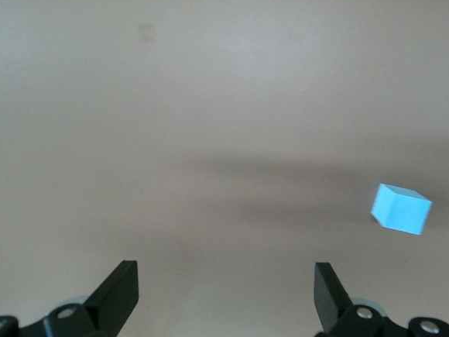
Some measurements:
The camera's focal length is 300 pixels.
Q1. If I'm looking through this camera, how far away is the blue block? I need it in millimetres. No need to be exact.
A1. 481

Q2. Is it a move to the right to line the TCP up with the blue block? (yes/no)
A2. Yes

